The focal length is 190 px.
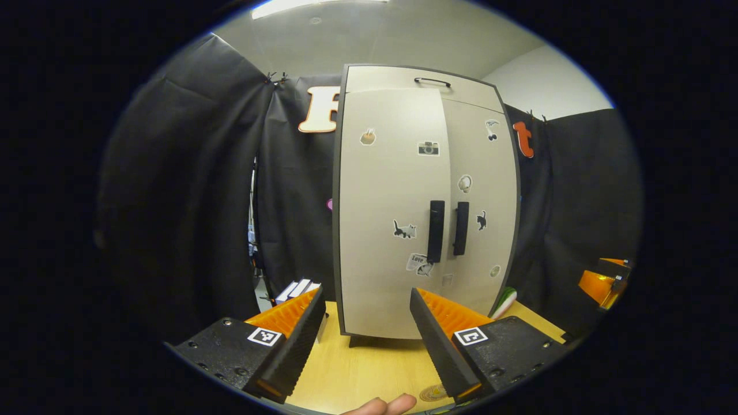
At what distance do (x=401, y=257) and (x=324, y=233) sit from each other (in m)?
0.463

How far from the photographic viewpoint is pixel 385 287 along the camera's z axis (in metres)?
0.419

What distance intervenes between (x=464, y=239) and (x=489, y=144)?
29.1 cm

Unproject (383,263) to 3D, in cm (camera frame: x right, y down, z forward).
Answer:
(3.6, 14.2, 41.5)

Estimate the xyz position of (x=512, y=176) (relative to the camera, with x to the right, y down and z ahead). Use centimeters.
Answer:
(39.7, -10.4, 38.5)

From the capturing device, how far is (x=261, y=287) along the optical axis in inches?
29.19

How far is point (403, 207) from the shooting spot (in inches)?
15.73

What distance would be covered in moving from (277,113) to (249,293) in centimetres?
98.9

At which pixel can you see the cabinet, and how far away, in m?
[424,202], 0.391 m

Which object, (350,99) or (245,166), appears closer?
(350,99)

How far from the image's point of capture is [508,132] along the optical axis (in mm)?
376

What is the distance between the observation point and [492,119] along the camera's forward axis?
379 mm

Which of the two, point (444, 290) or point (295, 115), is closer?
point (444, 290)

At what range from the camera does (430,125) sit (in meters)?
0.368

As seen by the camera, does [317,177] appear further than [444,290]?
Yes

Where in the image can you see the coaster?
(433,393)

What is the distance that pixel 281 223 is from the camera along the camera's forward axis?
0.754 m

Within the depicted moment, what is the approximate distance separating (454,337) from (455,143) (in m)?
0.452

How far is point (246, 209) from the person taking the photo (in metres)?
0.663
